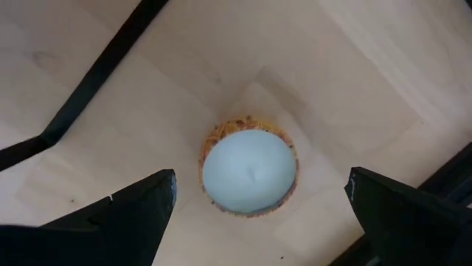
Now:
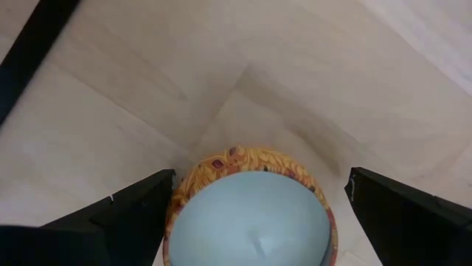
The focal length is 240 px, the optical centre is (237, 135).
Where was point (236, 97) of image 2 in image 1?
[253, 85]
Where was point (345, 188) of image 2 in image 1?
on the gripper
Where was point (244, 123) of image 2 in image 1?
[256, 102]
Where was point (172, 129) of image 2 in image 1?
[210, 102]
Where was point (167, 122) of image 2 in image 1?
[208, 97]
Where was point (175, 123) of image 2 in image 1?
[213, 98]
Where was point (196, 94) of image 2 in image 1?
[228, 81]
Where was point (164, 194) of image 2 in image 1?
on the gripper
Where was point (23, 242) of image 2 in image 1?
on the gripper
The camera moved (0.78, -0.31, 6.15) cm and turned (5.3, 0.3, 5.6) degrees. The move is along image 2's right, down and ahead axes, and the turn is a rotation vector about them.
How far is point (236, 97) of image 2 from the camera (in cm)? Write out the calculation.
Match in image 1: (253, 85)
Lens distortion: small
With the camera's turn undone = (253, 85) rotated by (-5.3, -0.3, -5.6) degrees = (248, 107)
Disparity in x = 248 - 236 = 12 px
Pixels from centre = 248 - 237 = 11 px
Depth = (focal length * move right - pixels from centre * move ahead) / disparity = (240 * 0.78 - 11 * 6.15) / 12 = (187.2 - 67.65) / 12 = 119.55 / 12 = 10.0 cm
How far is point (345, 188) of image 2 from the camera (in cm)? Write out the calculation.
Match in image 1: it moves with the camera, so can't triangulate
Depth by eye ≈ 10.7 cm
